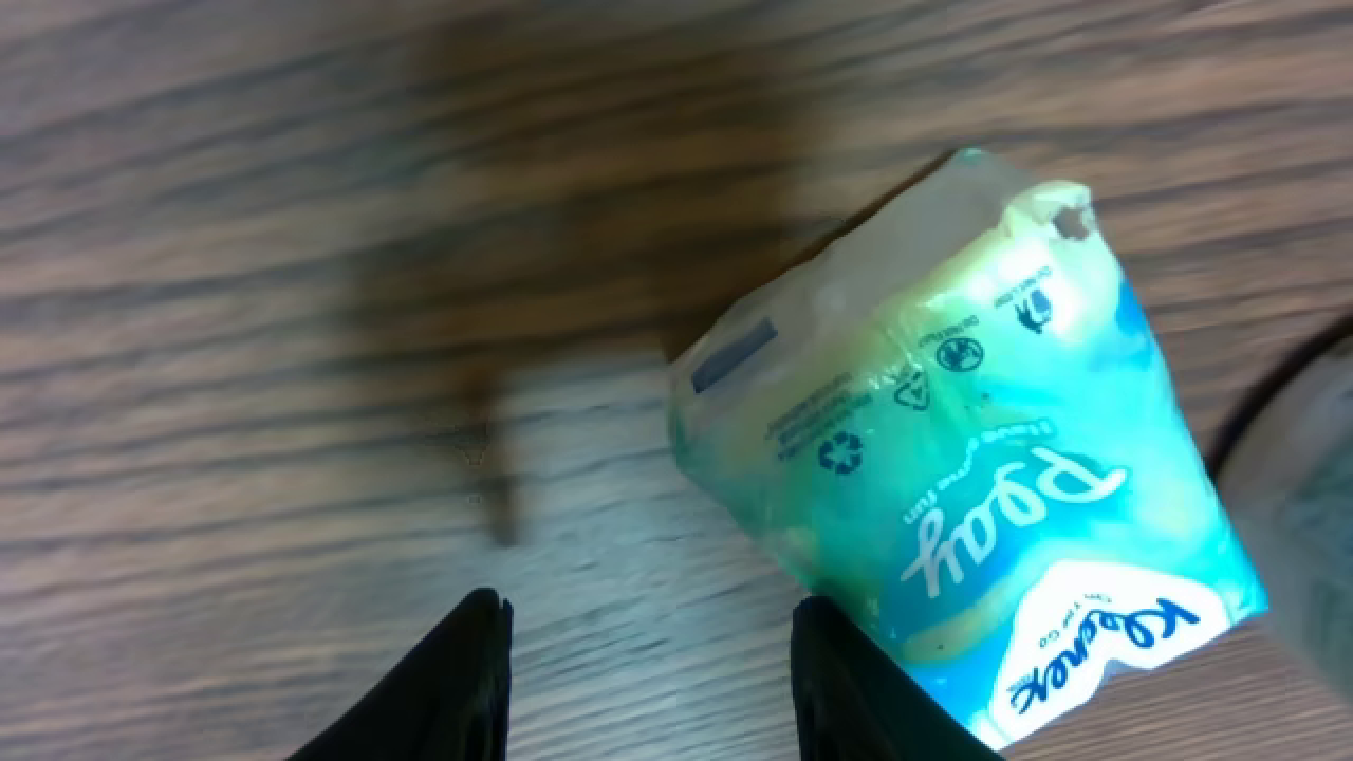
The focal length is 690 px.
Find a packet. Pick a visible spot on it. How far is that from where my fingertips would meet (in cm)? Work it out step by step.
Where the fingertips would meet: at (669, 628), depth ≈ 9.5 cm
Packet: at (927, 432), depth ≈ 7.9 cm
Ahead = object depth - fingertip depth = 7.9 - 9.5 = -1.6 cm
Right of the fingertips ≈ 3.0 cm
Down from the fingertips ≈ -2.8 cm
Total distance = sqrt(ahead^2 + right^2 + down^2) = sqrt((-1.6)^2 + 3.0^2 + (-2.8)^2) = 4.4 cm
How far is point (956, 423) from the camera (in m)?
0.08
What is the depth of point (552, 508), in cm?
10.6
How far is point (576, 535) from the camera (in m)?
0.11
